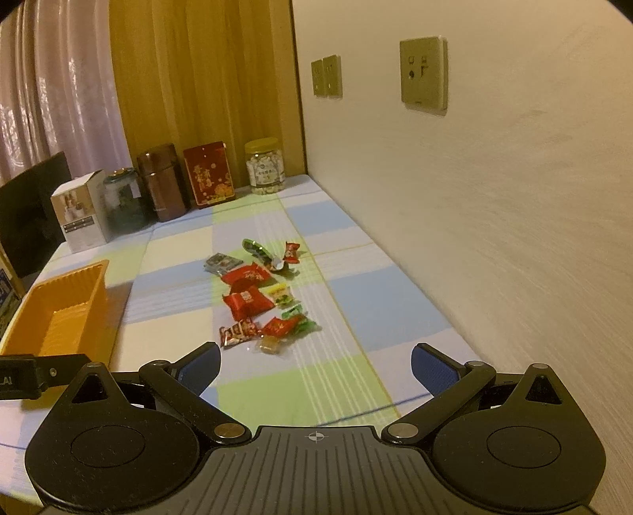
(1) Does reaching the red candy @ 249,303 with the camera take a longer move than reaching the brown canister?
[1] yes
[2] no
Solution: 2
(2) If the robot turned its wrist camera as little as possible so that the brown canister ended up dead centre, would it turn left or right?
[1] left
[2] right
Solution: 1
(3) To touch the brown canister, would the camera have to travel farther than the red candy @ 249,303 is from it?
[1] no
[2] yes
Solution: 2
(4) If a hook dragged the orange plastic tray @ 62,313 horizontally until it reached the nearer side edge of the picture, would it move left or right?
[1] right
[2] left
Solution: 2
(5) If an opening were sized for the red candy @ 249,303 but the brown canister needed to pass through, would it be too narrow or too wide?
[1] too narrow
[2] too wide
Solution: 1
